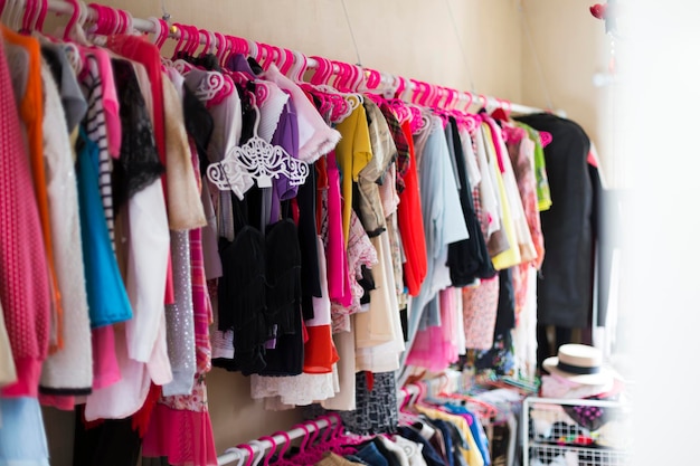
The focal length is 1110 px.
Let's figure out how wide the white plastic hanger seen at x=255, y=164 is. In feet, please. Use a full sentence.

From the image, the width of the white plastic hanger seen at x=255, y=164 is estimated at 1.1 feet.

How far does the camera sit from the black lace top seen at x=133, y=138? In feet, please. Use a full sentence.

The camera's distance to the black lace top seen at x=133, y=138 comes out to 10.8 feet.

